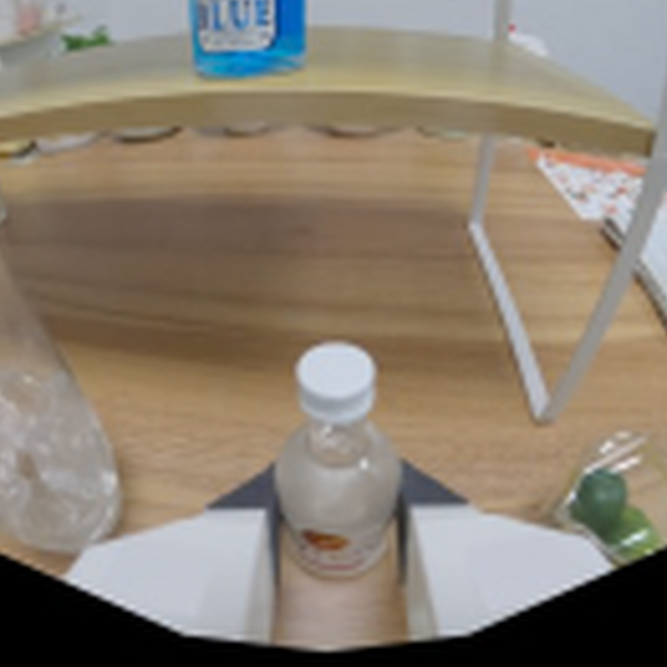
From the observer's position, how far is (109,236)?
343 mm

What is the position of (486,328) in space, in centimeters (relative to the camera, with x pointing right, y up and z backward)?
(9.6, 0.1, -27.1)

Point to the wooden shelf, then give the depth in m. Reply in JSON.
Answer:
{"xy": [420, 73], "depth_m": 0.130}

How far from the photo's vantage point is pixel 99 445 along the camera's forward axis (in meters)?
0.151

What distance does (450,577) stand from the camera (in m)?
0.078

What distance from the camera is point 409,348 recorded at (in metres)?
0.259

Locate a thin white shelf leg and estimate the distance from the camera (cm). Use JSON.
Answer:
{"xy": [511, 318], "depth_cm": 27.1}

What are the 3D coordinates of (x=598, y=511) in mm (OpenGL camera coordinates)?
(95, -70, -132)

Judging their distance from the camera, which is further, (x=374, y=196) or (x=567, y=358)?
(x=374, y=196)

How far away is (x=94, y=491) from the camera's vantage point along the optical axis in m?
0.144

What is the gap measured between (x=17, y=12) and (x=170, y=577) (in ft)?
5.330

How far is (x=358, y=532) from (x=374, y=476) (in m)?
0.020

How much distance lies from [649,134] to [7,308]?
202 millimetres

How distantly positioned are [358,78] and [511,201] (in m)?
0.331

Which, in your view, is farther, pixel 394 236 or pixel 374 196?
pixel 374 196

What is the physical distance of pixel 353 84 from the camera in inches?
4.50

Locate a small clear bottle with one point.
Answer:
[338, 455]

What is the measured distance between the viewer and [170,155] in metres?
0.474

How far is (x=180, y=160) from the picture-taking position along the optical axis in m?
0.462

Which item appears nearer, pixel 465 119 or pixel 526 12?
pixel 465 119
